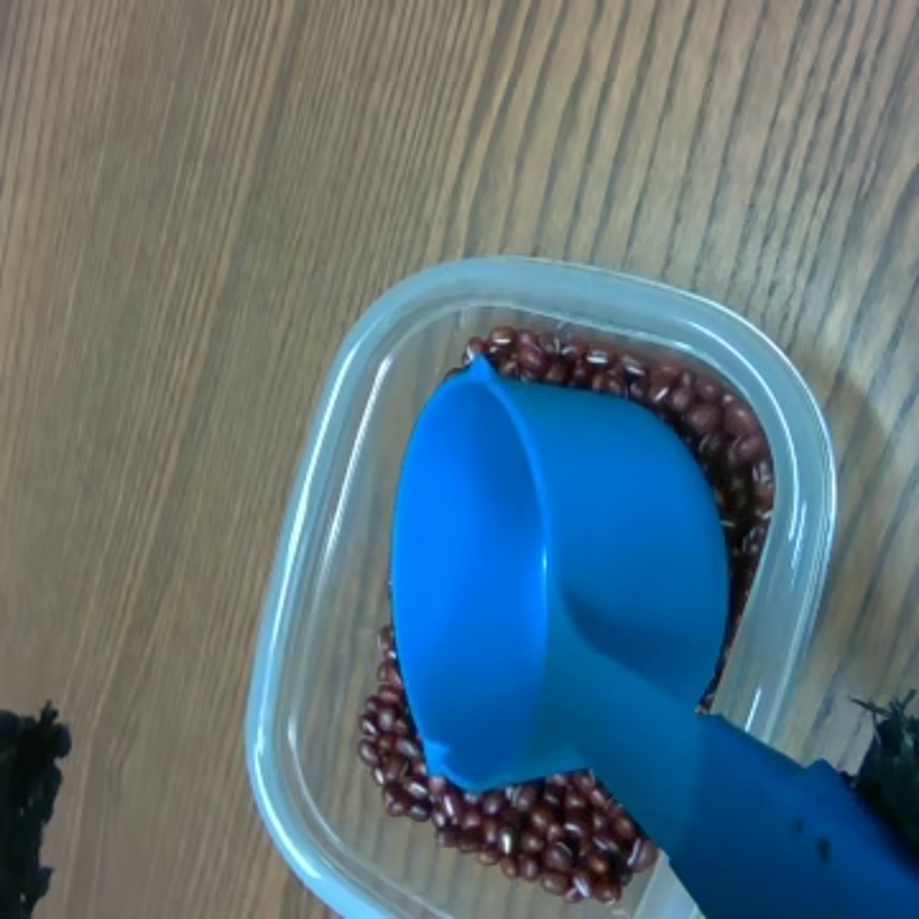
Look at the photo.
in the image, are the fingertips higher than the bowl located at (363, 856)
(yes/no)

Yes.

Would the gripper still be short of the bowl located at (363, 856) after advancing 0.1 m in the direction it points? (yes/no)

No.

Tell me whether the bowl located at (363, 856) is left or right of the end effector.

Left.

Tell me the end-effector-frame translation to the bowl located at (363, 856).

Left 0.025 m, down 0.104 m, forward 0.073 m.

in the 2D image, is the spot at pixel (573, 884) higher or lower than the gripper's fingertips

Lower.

